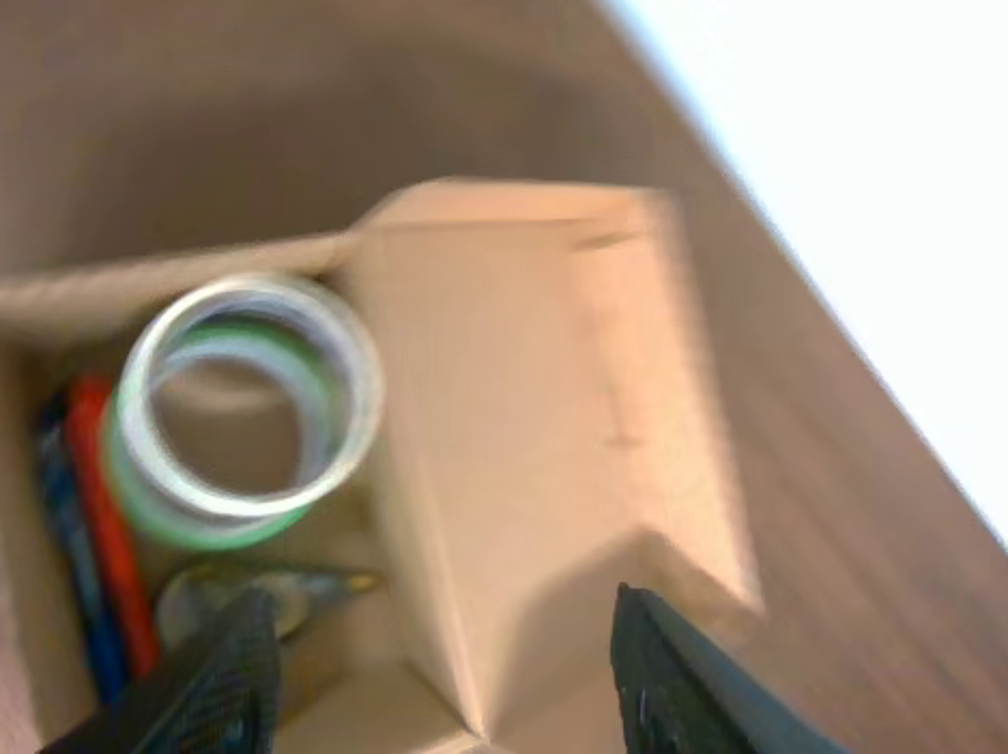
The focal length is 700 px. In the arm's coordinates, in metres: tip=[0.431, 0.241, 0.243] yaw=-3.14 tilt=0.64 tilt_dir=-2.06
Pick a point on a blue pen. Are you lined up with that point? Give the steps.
Blue pen: pixel (56, 471)
Going straight down, the gripper lands at: (275, 500)
Gap right in the image ≈ -0.091 m
Gap up in the image ≈ 0.014 m
Image right, in the arm's axes = (cos(yaw), sin(yaw)) = (cos(-3.14), sin(-3.14)) = (-1.000, -0.002)
Image up, in the arm's axes = (-sin(yaw), cos(yaw)) = (0.002, -1.000)
Move = gap right × image right + gap up × image up = -0.091 × (-1.000, -0.002) + 0.014 × (0.002, -1.000) = (0.091, -0.014) m
Target = tip + move = (0.431, 0.241) + (0.091, -0.014) = (0.522, 0.227) m
Distance to move = √(0.091² + (-0.014)²) = 0.092 m
Lined up (within 0.02 m)? 0.092 ≥ 0.02, so no
